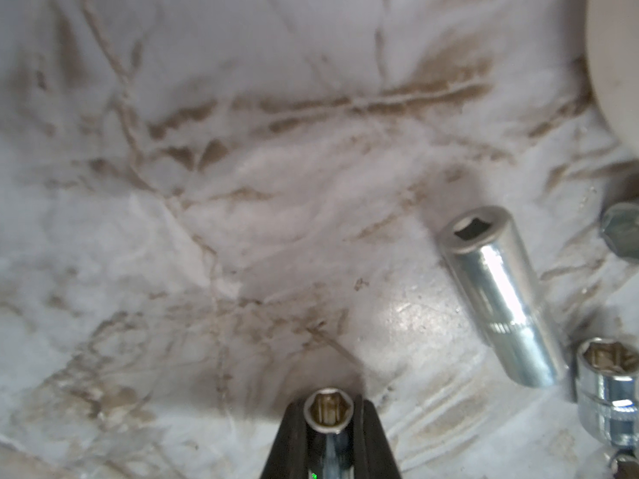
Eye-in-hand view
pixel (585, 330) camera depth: 9 cm
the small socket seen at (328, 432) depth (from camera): 8 cm
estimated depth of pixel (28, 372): 9 cm
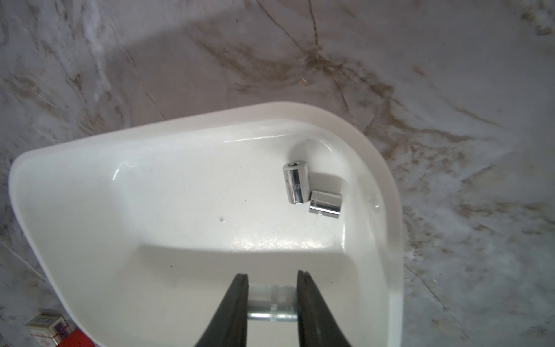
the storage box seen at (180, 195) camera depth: 18 cm
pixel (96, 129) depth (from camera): 19 cm
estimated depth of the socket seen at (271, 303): 8 cm
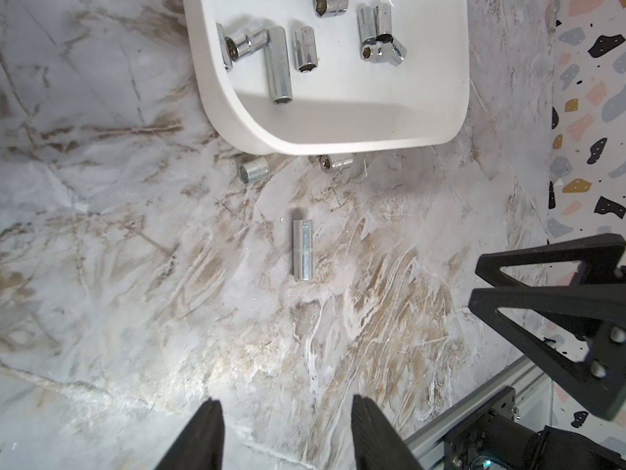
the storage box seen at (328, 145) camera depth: 19 cm
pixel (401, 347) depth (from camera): 34 cm
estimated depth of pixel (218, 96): 16 cm
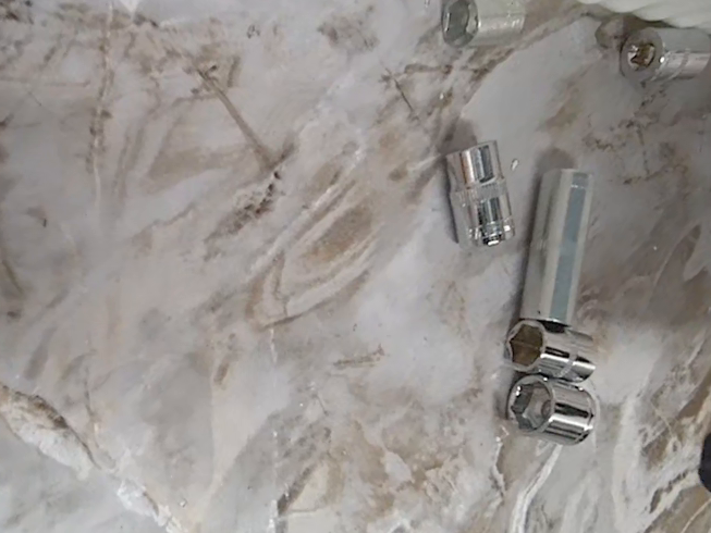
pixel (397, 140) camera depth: 24 cm
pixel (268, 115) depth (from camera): 21 cm
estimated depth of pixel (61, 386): 18 cm
